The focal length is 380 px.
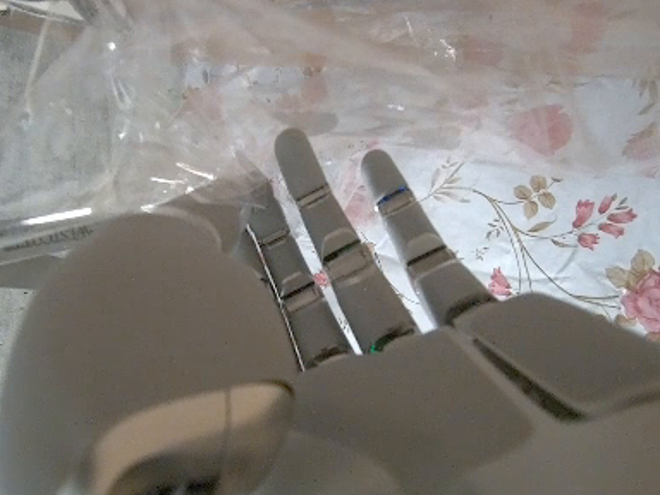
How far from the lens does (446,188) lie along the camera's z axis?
582 millimetres

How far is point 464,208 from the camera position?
0.573 m

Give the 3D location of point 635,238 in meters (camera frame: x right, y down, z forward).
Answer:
(0.333, -0.008, 0.481)

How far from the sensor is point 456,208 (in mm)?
578

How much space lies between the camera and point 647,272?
0.476m

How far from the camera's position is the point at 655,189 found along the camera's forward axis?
47.0 cm

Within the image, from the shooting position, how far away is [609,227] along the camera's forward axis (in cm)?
49.3

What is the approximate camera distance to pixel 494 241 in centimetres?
55.8

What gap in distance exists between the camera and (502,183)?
54.5 centimetres

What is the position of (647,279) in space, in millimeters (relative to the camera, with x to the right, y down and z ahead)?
(344, 34, 477)

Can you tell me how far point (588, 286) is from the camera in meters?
0.505
